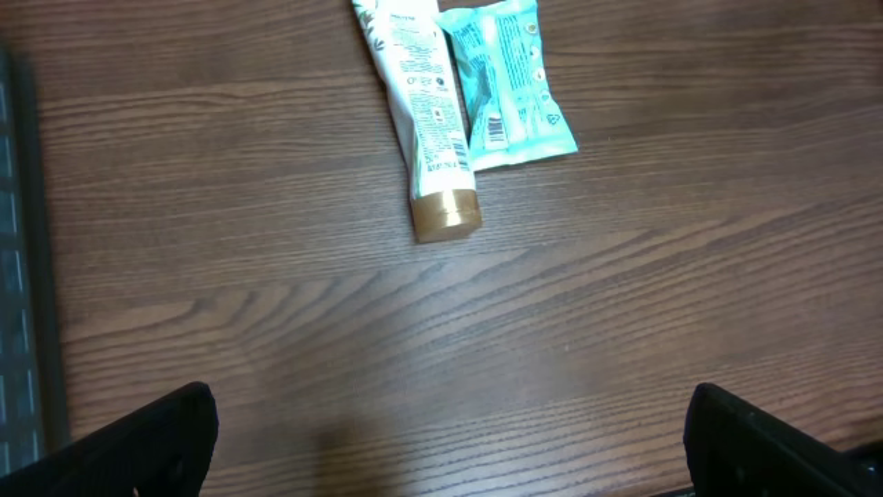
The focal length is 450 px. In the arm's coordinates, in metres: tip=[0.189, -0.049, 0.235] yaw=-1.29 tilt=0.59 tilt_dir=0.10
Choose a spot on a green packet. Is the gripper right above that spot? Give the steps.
Green packet: at (522, 133)
Spot straight below the gripper: (402, 332)
Offset right in the image ~ 0.087 m
Offset up in the image ~ 0.151 m
Image right, in the arm's axes = (cos(yaw), sin(yaw)) = (cos(-1.29), sin(-1.29)) = (0.277, -0.961)
Image up, in the arm's axes = (-sin(yaw), cos(yaw)) = (0.961, 0.277)
Move = offset right * image right + offset up * image up = 0.087 * (0.277, -0.961) + 0.151 * (0.961, 0.277) = (0.169, -0.042) m
Target = tip + move = (0.189, -0.049) + (0.169, -0.042) = (0.358, -0.091) m
Distance to move = sqrt(0.169**2 + (-0.042)**2) = 0.174 m
Lined up (within 0.02 m)? 0.174 >= 0.02, so no
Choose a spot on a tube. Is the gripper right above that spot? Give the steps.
Tube: at (403, 33)
Spot straight below the gripper: (402, 332)
Offset right in the image ~ -0.004 m
Offset up in the image ~ 0.220 m
Image right, in the arm's axes = (cos(yaw), sin(yaw)) = (cos(-1.29), sin(-1.29)) = (0.277, -0.961)
Image up, in the arm's axes = (-sin(yaw), cos(yaw)) = (0.961, 0.277)
Move = offset right * image right + offset up * image up = -0.004 * (0.277, -0.961) + 0.220 * (0.961, 0.277) = (0.210, 0.065) m
Target = tip + move = (0.189, -0.049) + (0.210, 0.065) = (0.399, 0.016) m
Distance to move = sqrt(0.210**2 + 0.065**2) = 0.220 m
Lined up (within 0.02 m)? 0.220 >= 0.02, so no
